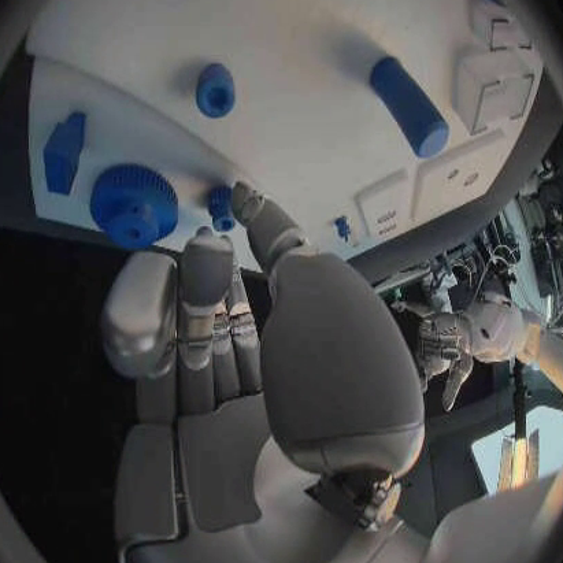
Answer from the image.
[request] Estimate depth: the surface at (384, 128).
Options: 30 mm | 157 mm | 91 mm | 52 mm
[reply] 91 mm
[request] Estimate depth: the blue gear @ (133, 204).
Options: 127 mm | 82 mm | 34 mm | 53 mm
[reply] 82 mm
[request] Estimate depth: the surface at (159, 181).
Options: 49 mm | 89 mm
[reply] 89 mm
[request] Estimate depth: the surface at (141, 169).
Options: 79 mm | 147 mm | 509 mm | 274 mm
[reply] 79 mm
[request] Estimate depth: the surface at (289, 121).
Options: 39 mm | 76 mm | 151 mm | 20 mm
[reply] 76 mm
